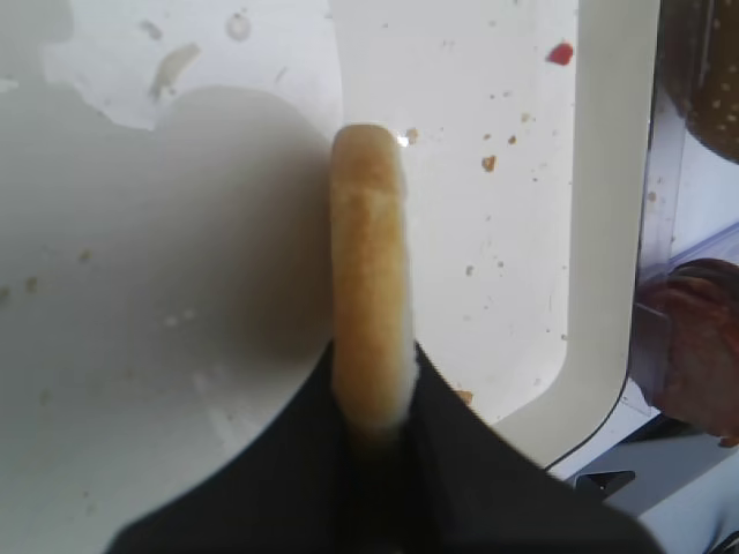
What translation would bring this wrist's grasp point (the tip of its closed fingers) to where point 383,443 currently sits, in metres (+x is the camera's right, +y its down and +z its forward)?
(0.001, 0.003, -0.031)

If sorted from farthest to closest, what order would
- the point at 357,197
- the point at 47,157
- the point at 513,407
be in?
the point at 513,407, the point at 47,157, the point at 357,197

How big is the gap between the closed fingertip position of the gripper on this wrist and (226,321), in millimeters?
56

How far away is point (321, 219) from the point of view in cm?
16.2

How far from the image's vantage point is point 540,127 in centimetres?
19.6

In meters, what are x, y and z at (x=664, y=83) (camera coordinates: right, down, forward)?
(0.096, -0.054, 0.186)

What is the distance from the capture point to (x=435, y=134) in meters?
0.17

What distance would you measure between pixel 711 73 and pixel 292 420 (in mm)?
174

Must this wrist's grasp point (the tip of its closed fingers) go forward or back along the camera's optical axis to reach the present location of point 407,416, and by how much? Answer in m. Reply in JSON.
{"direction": "back", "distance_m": 0.033}

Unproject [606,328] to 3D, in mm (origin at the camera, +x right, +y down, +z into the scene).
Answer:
(97, 32, 235)

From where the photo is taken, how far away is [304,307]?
170mm

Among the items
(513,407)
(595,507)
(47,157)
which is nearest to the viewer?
(595,507)

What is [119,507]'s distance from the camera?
0.16 m

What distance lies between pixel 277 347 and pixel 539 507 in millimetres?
119

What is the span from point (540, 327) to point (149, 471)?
6.12 inches

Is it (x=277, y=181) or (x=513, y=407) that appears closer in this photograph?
(x=277, y=181)

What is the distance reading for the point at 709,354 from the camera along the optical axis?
0.22 meters

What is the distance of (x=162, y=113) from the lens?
131 mm

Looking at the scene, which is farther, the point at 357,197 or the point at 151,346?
the point at 151,346

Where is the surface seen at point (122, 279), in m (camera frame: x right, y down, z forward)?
(-0.061, 0.007, 0.139)

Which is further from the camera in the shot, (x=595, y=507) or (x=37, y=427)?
(x=37, y=427)

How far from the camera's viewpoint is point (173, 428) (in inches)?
6.31

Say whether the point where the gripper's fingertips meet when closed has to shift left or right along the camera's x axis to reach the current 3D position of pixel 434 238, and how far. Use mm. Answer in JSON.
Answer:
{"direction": "right", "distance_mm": 20}

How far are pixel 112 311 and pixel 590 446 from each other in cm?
25.1

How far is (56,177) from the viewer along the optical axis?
0.409 ft

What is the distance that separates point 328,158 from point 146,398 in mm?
81
